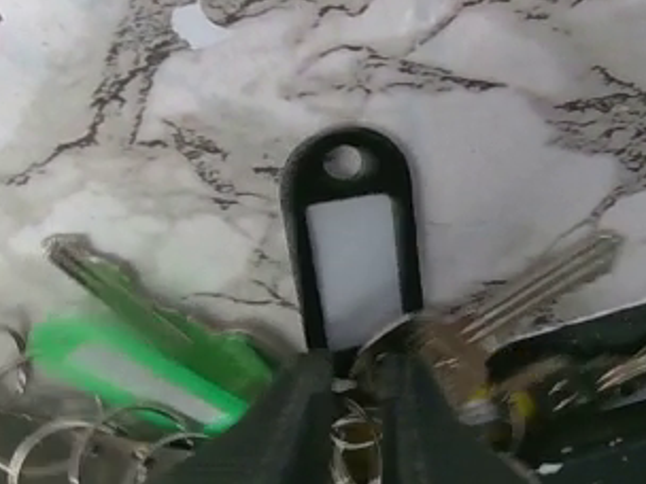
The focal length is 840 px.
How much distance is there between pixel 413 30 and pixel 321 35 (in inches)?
0.55

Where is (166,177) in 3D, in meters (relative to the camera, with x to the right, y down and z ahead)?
(-0.026, -0.011, 0.144)

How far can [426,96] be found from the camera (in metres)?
0.13

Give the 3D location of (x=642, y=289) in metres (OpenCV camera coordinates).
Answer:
(0.057, 0.008, 0.144)

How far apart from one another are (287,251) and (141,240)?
2.6cm

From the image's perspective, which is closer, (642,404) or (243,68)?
(243,68)

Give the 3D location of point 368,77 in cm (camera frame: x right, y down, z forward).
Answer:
(0.7, -2.6, 13.2)

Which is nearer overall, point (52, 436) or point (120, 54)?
point (120, 54)

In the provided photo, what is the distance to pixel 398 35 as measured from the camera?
0.421ft

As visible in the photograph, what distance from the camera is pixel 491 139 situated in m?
0.13

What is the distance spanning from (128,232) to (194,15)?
41 mm

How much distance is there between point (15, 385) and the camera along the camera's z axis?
168mm

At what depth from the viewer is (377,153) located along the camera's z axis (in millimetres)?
138

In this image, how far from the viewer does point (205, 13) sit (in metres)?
0.13

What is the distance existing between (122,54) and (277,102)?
2.5 centimetres

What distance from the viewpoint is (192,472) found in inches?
3.62

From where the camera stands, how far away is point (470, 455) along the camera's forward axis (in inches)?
3.72

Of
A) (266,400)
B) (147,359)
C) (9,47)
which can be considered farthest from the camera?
(147,359)

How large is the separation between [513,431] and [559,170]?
0.06 m

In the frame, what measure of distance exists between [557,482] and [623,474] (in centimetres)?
1.4

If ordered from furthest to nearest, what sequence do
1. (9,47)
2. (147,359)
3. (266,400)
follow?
1. (147,359)
2. (9,47)
3. (266,400)

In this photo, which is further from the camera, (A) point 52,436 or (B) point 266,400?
(A) point 52,436

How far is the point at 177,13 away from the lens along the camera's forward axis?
0.429 feet
